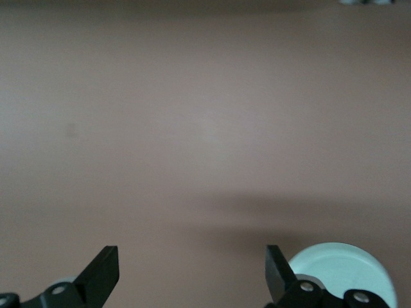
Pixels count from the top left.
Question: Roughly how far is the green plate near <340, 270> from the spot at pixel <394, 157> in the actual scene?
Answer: 0.200m

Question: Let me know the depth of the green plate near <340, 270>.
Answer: 0.386m

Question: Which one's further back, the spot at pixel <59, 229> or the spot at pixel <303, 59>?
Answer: the spot at pixel <59, 229>

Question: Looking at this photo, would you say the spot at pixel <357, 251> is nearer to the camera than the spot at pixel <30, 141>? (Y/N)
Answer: Y

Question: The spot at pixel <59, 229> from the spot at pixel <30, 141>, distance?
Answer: 0.191m

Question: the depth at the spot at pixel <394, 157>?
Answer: 0.400m

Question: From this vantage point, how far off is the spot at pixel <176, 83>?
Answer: 0.454m

